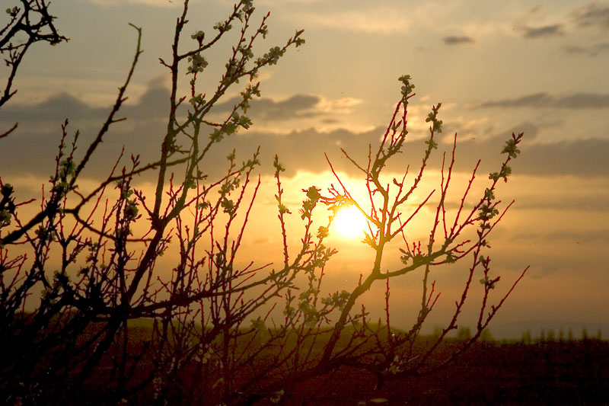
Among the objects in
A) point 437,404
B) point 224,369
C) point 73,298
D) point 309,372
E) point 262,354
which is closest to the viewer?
point 73,298

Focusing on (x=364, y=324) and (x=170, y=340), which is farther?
(x=170, y=340)

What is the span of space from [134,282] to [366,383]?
765cm

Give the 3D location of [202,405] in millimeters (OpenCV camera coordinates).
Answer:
(-880, 1753, 4953)

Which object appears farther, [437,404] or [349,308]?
[437,404]

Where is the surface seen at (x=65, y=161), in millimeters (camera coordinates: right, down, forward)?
(-1587, -273, 3805)

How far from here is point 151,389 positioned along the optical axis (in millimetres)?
7746

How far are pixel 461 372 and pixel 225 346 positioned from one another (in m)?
7.26

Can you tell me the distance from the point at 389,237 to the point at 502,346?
10.4 m

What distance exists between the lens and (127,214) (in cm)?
416

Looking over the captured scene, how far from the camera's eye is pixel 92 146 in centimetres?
260

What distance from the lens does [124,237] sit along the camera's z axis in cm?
397

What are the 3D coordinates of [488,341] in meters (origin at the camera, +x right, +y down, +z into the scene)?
(4.66, 3.51, 14.50)

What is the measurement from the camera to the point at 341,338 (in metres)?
13.7

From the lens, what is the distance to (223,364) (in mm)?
5305

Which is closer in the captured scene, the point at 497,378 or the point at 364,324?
the point at 364,324

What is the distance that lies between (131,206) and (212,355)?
1807 mm

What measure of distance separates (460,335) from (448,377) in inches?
161

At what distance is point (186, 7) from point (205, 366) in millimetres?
3592

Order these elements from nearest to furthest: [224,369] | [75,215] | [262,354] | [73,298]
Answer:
1. [75,215]
2. [73,298]
3. [224,369]
4. [262,354]

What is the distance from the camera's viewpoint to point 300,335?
4855 millimetres

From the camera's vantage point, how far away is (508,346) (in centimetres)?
1367

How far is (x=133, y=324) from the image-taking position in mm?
17062
